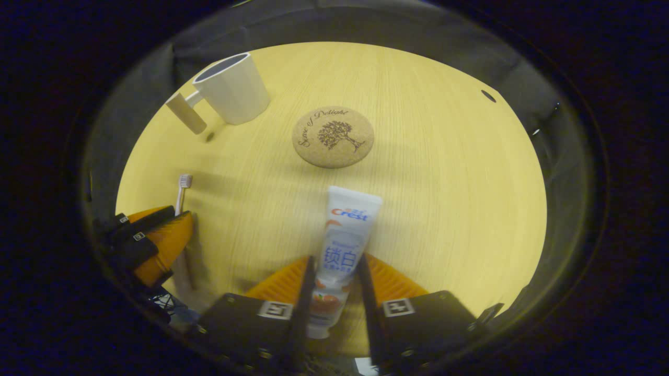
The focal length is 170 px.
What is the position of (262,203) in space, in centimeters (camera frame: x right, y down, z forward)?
(-6.6, 1.2, 14.2)

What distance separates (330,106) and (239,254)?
7.71 inches

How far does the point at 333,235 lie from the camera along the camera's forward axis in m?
0.120

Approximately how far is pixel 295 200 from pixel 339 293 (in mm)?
94

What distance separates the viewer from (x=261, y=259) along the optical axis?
0.129 metres

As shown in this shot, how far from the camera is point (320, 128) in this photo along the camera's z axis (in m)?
0.152

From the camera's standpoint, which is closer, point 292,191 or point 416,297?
point 416,297

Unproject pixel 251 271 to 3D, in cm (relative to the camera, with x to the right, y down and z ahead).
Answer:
(-7.8, 8.3, 12.6)

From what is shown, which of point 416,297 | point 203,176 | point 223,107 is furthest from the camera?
point 203,176

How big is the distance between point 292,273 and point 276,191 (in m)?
0.081

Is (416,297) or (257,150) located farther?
(257,150)

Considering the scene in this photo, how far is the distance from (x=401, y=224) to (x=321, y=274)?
0.081 m

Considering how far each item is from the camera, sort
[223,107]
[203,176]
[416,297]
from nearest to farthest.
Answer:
[416,297], [223,107], [203,176]

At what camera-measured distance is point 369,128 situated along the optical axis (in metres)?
0.155

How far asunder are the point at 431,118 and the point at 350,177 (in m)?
0.144

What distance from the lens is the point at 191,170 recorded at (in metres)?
0.152

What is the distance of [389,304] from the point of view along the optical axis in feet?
0.198

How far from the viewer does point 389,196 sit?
14.2 cm

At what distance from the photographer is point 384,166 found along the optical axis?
149 mm

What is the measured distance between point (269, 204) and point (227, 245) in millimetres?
66

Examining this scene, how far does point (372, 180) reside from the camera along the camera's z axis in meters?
0.146

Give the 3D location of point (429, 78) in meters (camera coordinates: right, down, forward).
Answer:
(0.175, -0.240, 0.203)
